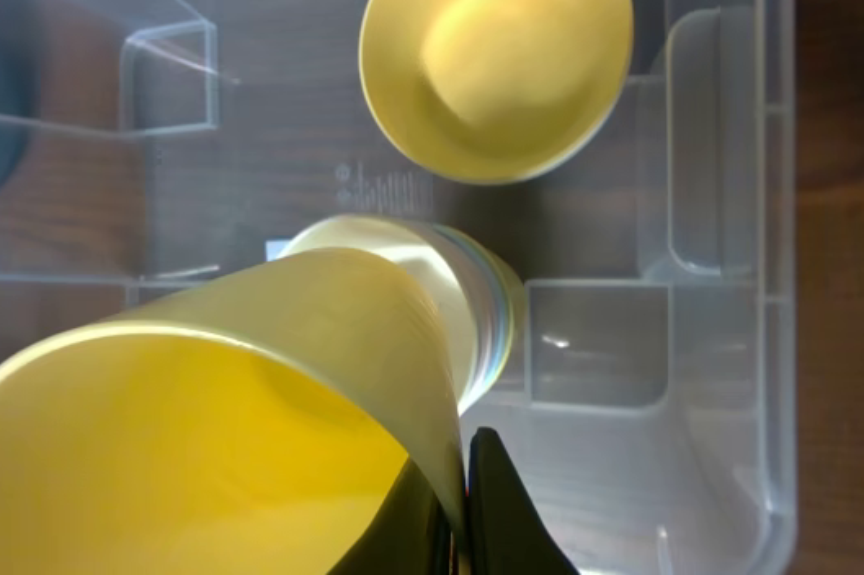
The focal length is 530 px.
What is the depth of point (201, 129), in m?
0.352
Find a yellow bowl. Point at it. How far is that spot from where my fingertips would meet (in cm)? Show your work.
Where the fingertips would meet: at (453, 473), depth ~ 9.5 cm
Yellow bowl: at (497, 61), depth ~ 26.7 cm
Forward = object depth - fingertip depth = 26.7 - 9.5 = 17.2 cm
Right of the fingertips ~ 2.2 cm
Down from the fingertips ~ -14.5 cm
Distance = sqrt(forward**2 + right**2 + down**2) = sqrt(17.2**2 + 2.2**2 + (-14.5)**2) = 22.6 cm
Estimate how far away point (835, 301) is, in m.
0.251
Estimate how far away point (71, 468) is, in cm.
10.3
